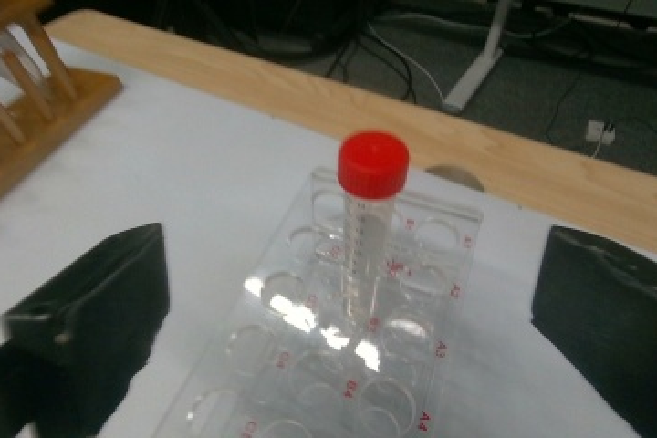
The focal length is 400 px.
Measure the width of the red screw cap near column 373, row 161 from the image. Answer: 0.8 inches
